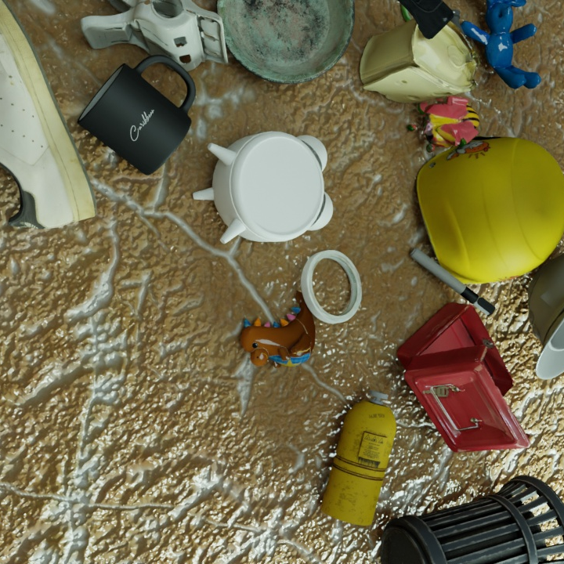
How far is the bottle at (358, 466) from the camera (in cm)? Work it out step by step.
Edges: (379, 392), (345, 522)
Physical size ≈ 17.4 cm
Apparent size = √((379 − 345)² + (522 − 392)²) = 134 px
Focal length ≈ 720 px
Distance from the camera = focal length × physical size / apparent size = 720 × 17.4 / 134 = 93.5 cm
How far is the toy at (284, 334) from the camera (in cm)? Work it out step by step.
Edges: (243, 348), (311, 313)
Physical size ≈ 9.4 cm
Apparent size = √((311 − 243)² + (348 − 313)²) = 76 px
Distance from the camera = focal length × physical size / apparent size = 720 × 9.4 / 76 = 89.1 cm
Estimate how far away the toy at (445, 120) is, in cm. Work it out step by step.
Edges: (421, 129), (478, 116)
Physical size ≈ 8.0 cm
Apparent size = √((478 − 421)² + (129 − 116)²) = 58 px
Distance from the camera = focal length × physical size / apparent size = 720 × 8.0 / 58 = 99.3 cm
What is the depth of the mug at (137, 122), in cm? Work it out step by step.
Edges: (182, 66), (114, 151)
Physical size ≈ 11.3 cm
Apparent size = √((182 − 114)² + (151 − 66)²) = 109 px
Distance from the camera = focal length × physical size / apparent size = 720 × 11.3 / 109 = 74.6 cm
